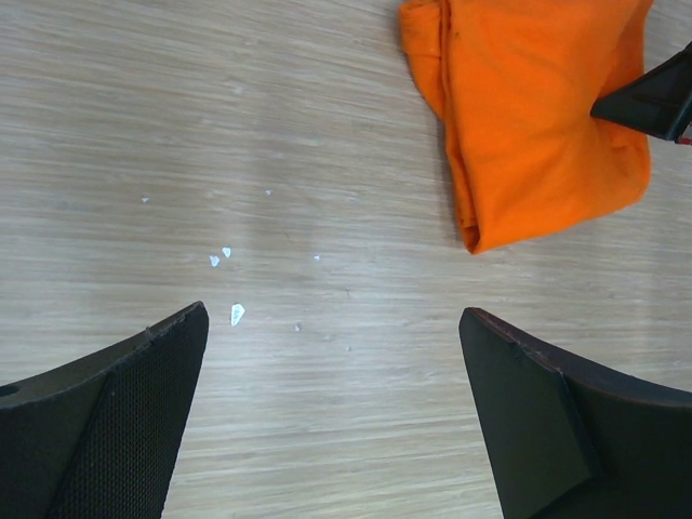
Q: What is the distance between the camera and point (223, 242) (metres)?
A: approx. 0.295m
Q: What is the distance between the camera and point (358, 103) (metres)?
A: approx. 0.317m
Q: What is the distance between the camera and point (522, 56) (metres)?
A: approx. 0.327m
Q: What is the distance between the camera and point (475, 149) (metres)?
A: approx. 0.322m
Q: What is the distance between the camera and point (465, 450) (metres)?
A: approx. 0.384m
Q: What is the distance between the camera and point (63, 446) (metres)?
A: approx. 0.071m
